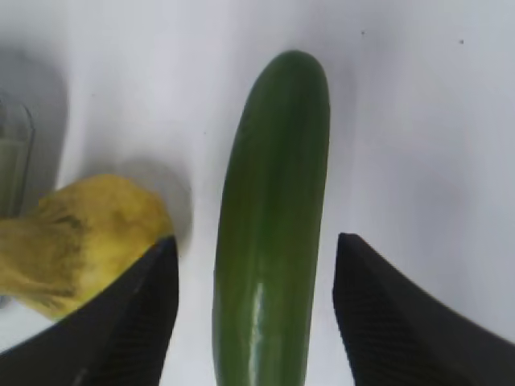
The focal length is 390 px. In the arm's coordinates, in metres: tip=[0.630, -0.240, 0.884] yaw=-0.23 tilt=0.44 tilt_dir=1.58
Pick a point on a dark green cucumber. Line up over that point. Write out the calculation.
Dark green cucumber: pixel (272, 201)
Where the gripper would land: (266, 237)
Offset right in the picture: about 0.003 m
Offset up in the picture: about 0.015 m
Picture right, in the arm's axes = (cos(yaw), sin(yaw)) = (cos(-0.23), sin(-0.23)) = (0.974, -0.228)
Picture up, in the arm's axes = (-sin(yaw), cos(yaw)) = (0.228, 0.974)
Move = offset right * picture right + offset up * picture up = 0.003 * (0.974, -0.228) + 0.015 * (0.228, 0.974) = (0.006, 0.014) m
New position = tip + move = (0.630, -0.240) + (0.006, 0.014) = (0.636, -0.226) m
Length of the move = sqrt(0.006^2 + 0.014^2) = 0.015 m
Lined up before moving (within 0.02 m)? 0.015 < 0.02, so yes
